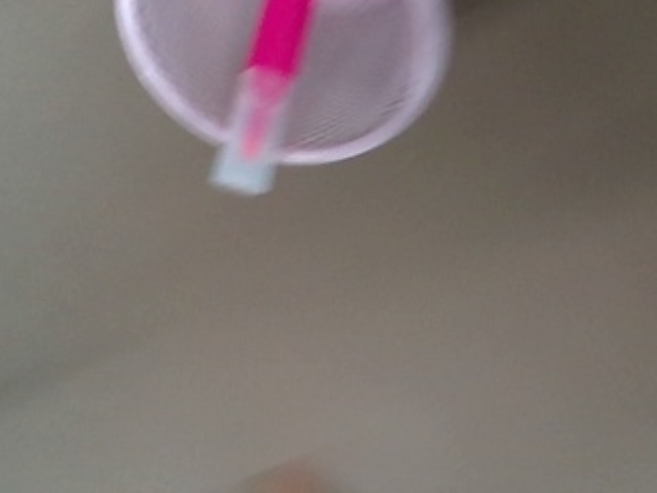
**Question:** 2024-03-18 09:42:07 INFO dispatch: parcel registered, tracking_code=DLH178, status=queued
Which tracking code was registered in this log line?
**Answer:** The tracking code registered was DLH178.

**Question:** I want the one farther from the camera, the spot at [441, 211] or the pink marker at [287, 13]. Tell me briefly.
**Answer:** The spot at [441, 211] is farther.

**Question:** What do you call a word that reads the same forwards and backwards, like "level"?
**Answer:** A palindrome

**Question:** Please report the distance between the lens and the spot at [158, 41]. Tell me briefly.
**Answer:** It's roughly 23.7 cm from the lens.

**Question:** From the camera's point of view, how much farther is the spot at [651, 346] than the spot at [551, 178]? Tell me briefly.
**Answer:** Something like 7.2 cm.

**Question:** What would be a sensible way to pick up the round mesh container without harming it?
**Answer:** Gently, by the rim, without crushing the mesh.

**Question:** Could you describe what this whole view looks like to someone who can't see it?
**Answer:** A round, pale pink mesh container is partly visible at the top, with a bright pink stick-like item with a whitish end lying across its rim. The rest is mostly a plain, greyish-brown surface with soft shadows. The picture is blurry, and a small skin-toned blur shows at the bottom edge.

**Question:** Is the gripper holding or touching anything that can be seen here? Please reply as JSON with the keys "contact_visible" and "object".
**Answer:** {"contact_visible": false, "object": null}

